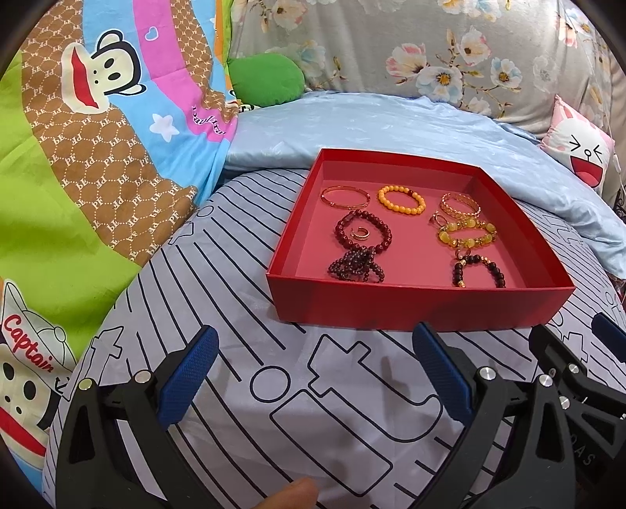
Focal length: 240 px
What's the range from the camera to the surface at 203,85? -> Around 42.7 cm.
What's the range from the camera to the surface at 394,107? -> Around 71.1 cm.
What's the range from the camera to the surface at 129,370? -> Around 12.9 cm.
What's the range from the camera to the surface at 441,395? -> Around 7.1 cm.
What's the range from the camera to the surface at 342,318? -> Around 15.3 cm.
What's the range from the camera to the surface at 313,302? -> Around 14.4 cm.
